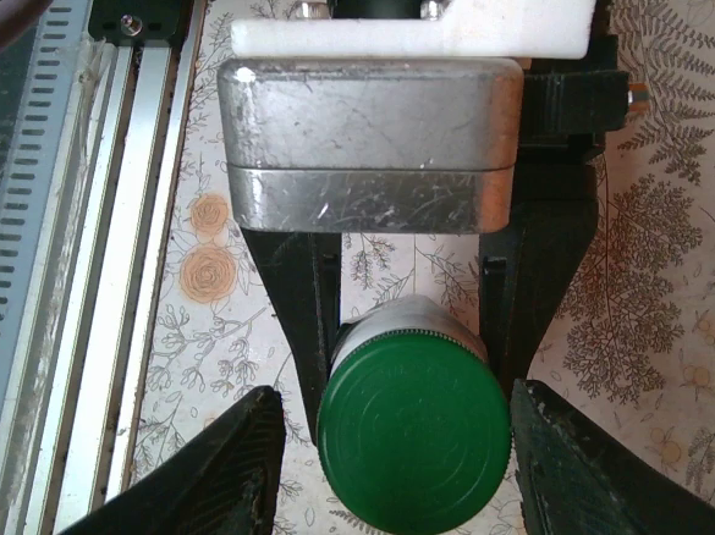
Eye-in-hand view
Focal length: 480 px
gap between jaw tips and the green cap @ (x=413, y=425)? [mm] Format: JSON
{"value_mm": 5}
